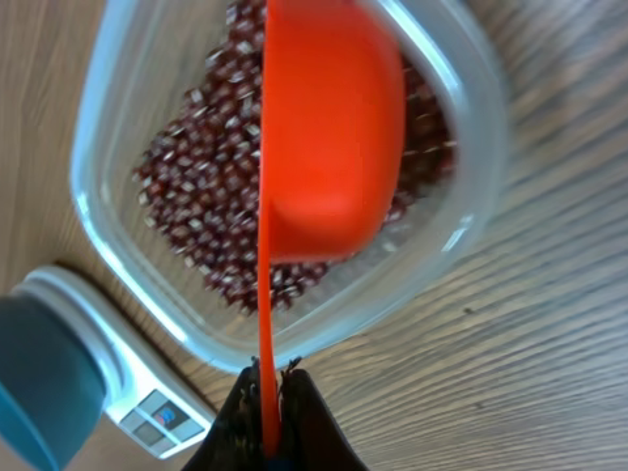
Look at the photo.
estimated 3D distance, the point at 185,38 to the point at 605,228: 15.8 centimetres
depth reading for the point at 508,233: 17.0 centimetres
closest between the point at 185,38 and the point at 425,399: The point at 185,38
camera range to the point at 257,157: 16.5 centimetres
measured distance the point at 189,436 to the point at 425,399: 24.3 centimetres
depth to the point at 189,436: 37.6 centimetres
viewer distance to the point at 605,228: 15.3 centimetres
